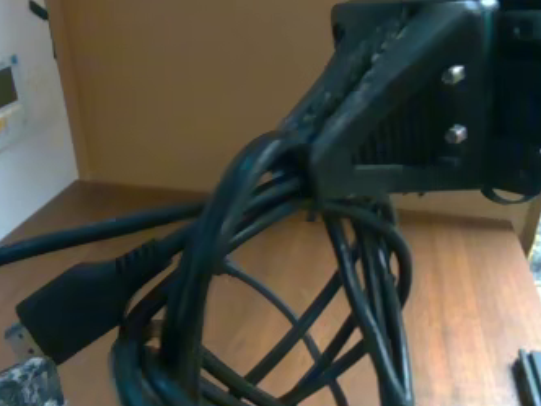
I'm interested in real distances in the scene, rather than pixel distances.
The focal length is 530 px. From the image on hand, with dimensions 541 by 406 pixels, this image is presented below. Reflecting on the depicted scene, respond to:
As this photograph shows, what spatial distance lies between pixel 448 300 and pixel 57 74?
2.455ft

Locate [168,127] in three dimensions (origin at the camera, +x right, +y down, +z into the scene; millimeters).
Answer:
(-178, -134, 965)

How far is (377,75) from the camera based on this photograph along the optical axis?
16.6cm

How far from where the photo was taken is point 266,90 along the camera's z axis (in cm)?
89.0

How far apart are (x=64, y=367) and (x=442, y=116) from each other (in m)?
0.56

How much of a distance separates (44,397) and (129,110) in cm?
92.1

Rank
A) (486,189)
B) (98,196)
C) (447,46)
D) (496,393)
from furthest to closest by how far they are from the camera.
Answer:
(98,196) > (496,393) > (486,189) > (447,46)

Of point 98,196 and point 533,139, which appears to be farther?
point 98,196

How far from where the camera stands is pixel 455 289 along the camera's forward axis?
0.73 m

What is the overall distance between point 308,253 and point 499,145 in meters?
0.63

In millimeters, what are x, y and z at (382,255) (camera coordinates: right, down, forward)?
(40, 18, 184)

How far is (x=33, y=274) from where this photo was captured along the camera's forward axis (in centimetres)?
77.3

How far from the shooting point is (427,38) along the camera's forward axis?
6.59 inches

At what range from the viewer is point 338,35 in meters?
0.22

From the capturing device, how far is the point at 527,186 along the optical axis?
0.594 feet

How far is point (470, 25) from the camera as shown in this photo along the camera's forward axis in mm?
168

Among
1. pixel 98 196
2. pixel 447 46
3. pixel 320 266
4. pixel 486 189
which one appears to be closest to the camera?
pixel 447 46

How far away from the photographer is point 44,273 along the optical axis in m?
0.78

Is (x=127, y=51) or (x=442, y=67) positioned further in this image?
(x=127, y=51)

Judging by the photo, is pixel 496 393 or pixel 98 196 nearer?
pixel 496 393

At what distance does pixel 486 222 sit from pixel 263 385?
518 mm

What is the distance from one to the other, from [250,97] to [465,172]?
741 millimetres

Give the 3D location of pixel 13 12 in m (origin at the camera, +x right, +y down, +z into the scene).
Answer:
(-0.385, -0.289, 0.839)
